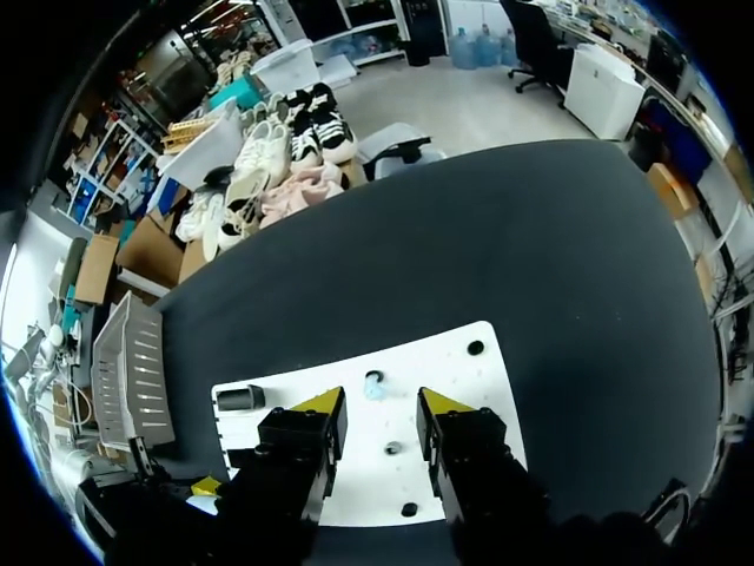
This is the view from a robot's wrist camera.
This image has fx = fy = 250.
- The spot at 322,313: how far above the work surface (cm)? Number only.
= 0.0
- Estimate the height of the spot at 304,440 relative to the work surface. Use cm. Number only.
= 13.1
